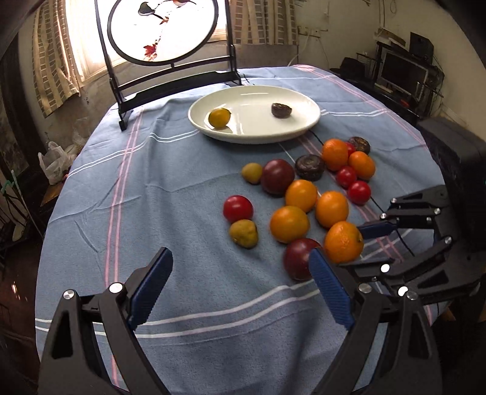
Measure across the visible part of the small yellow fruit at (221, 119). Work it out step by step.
Actual size ≈ 3.7 cm
Endpoints: (209, 113), (228, 123)
Size in pixels = √((228 - 209)² + (123 - 113)²) = 21 px
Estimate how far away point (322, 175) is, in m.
0.242
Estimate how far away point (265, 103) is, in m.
0.389
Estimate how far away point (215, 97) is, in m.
0.383
